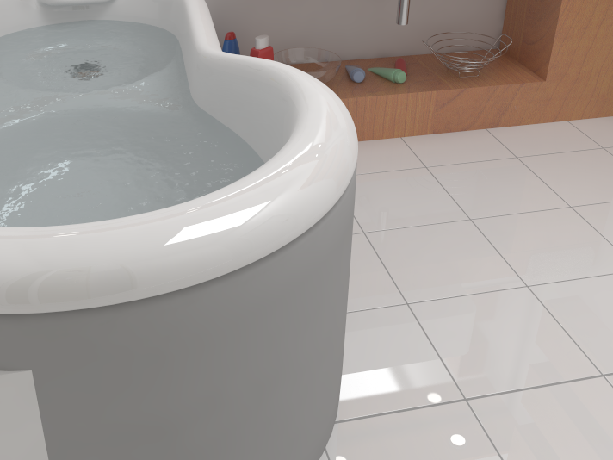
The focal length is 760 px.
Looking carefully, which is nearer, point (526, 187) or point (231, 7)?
point (526, 187)

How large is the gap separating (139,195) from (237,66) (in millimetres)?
394

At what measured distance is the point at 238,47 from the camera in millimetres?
2637

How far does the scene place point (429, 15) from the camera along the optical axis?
2907mm

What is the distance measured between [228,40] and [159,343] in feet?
5.74

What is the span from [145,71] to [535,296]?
46.9 inches

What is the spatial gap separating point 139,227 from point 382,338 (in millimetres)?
953

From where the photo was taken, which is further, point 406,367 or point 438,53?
point 438,53

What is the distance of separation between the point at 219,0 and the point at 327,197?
67.0 inches

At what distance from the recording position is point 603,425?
1.63 metres

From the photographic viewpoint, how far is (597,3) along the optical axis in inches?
105

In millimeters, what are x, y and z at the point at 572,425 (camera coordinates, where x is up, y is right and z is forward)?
(-404, 548, 1625)

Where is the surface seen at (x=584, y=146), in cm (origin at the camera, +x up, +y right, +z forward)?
(29, 97, 272)

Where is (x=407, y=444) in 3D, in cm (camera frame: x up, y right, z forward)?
(-43, 20, 157)

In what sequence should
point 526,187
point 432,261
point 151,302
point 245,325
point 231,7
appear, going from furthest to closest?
point 231,7, point 526,187, point 432,261, point 245,325, point 151,302

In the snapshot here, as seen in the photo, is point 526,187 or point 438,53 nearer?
point 526,187

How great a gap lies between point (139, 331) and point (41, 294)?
0.46ft

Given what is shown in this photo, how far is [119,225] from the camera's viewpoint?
1.01 m

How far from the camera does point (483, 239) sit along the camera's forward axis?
2.20 m

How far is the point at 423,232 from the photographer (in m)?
2.22

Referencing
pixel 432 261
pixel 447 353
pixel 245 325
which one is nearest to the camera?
pixel 245 325

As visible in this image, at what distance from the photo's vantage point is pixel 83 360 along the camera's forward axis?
1015 millimetres

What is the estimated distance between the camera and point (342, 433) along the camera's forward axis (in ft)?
5.19
